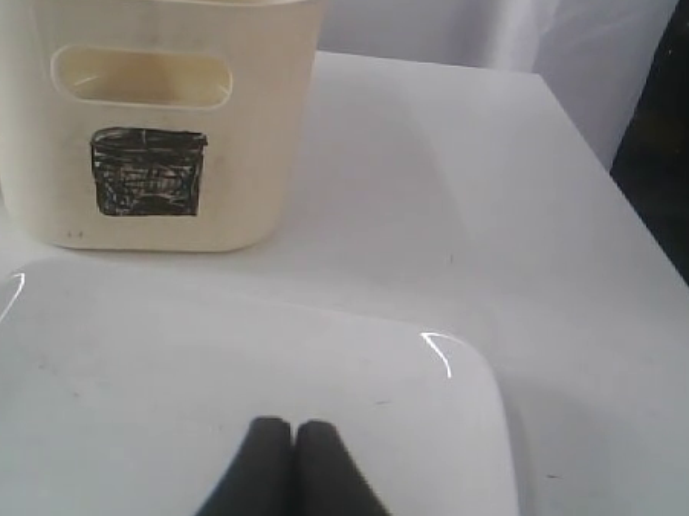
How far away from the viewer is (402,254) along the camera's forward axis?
0.473 metres

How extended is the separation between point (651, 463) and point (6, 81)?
1.154 ft

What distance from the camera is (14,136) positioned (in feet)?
1.254

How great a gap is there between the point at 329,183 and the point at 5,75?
0.237 metres

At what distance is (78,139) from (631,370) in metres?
0.311

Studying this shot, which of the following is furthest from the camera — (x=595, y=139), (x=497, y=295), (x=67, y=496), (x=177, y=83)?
(x=595, y=139)

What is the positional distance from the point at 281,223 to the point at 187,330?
123 mm

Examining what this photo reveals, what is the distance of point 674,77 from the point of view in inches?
47.34

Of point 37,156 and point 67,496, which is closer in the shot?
point 67,496

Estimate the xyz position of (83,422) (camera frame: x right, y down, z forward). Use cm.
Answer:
(-11.6, 7.3, 32.8)

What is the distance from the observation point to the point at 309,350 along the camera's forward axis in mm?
386

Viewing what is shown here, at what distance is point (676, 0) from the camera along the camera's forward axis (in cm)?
75.4

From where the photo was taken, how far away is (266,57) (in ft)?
1.201

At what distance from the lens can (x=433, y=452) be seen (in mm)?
341

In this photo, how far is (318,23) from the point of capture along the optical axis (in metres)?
0.381

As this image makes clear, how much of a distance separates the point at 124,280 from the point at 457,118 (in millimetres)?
350

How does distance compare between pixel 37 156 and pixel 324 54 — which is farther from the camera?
pixel 324 54

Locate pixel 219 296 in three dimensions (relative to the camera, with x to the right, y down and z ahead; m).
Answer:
(-0.069, 0.021, 0.410)

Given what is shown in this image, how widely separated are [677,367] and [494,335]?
3.79 inches

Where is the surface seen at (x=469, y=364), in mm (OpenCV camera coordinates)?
(63, 54, 387)

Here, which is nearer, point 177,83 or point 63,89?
point 63,89

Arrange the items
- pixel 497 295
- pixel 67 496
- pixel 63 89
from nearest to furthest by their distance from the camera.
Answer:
pixel 67 496 < pixel 63 89 < pixel 497 295

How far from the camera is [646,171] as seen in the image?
1.220m
